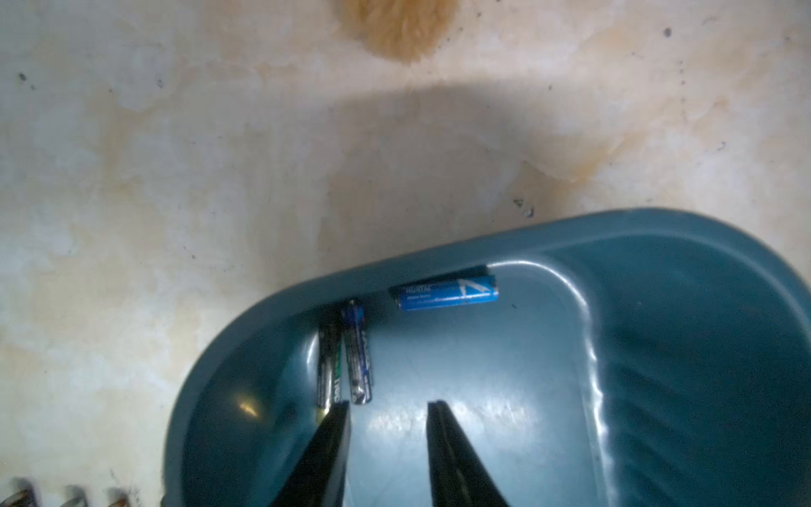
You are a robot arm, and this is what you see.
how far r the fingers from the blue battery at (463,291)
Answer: about 5.1 centimetres
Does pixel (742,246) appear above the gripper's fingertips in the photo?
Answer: yes
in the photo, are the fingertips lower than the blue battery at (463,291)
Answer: yes
